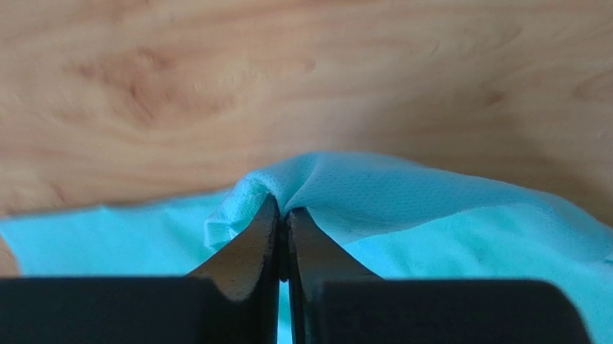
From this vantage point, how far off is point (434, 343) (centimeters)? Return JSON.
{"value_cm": 3.1}

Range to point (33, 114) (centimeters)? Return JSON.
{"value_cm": 37.2}

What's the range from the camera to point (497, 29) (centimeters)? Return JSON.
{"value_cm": 17.2}

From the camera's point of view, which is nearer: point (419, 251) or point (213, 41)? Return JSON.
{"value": "point (419, 251)"}

